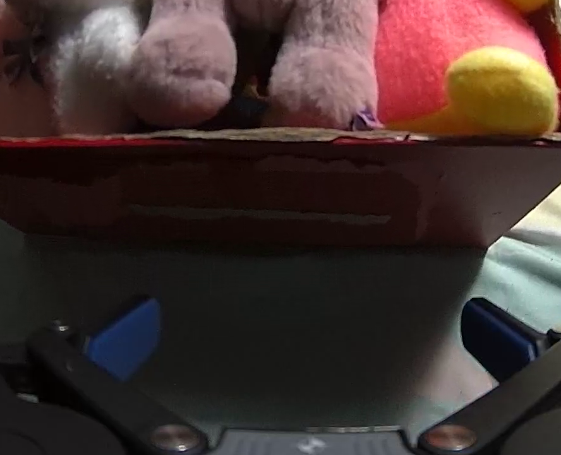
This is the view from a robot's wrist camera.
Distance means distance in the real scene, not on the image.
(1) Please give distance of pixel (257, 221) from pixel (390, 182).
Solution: 7.1 cm.
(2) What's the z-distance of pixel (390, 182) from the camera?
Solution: 16.2 cm.
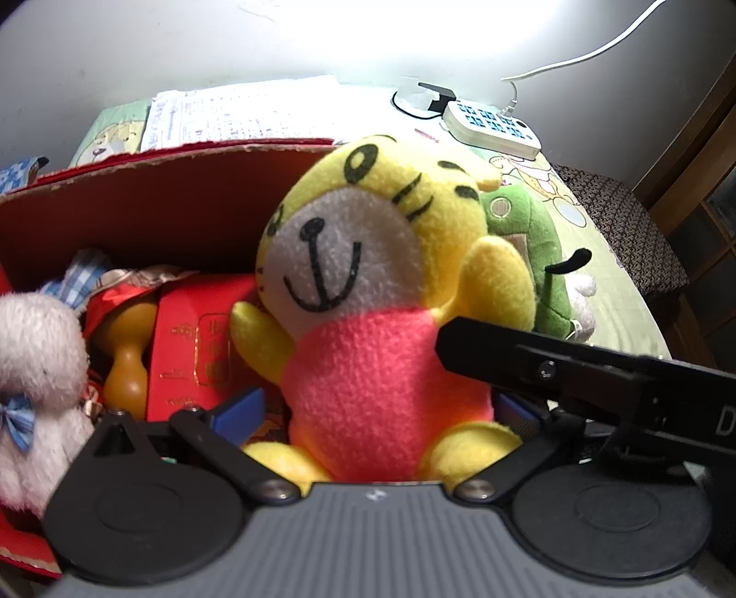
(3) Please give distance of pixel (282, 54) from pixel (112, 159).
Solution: 40.8 cm.
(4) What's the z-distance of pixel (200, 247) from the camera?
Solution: 19.6 cm.
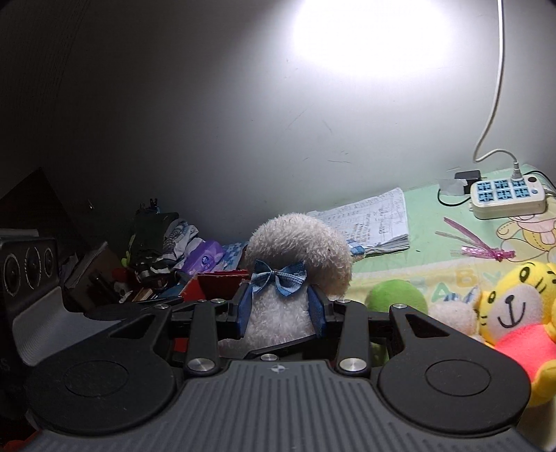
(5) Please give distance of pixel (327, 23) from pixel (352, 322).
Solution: 59.2 cm.
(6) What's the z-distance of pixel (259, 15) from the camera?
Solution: 46.5 cm.
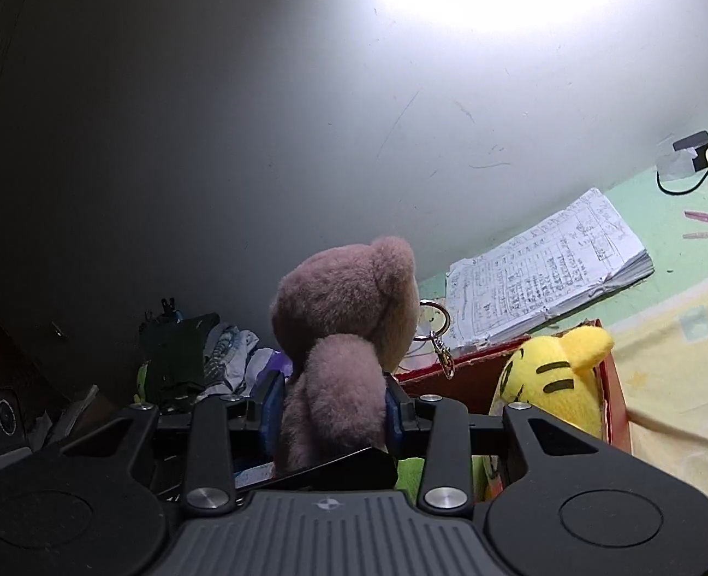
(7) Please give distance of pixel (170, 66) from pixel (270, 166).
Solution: 27.4 cm.
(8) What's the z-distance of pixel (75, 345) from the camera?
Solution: 140.8 cm.
